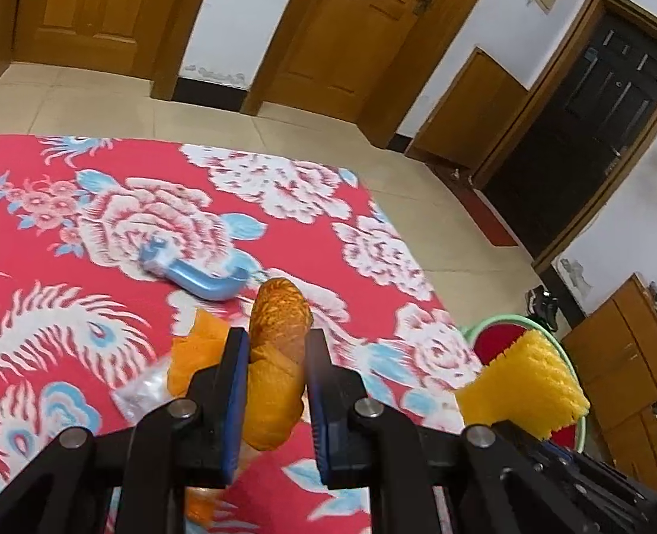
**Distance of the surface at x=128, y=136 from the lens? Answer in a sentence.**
The depth is 1.15 metres.

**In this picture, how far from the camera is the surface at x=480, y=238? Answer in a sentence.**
That's 2.07 metres.

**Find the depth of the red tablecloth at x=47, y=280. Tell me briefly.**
Estimated at 0.18 metres.

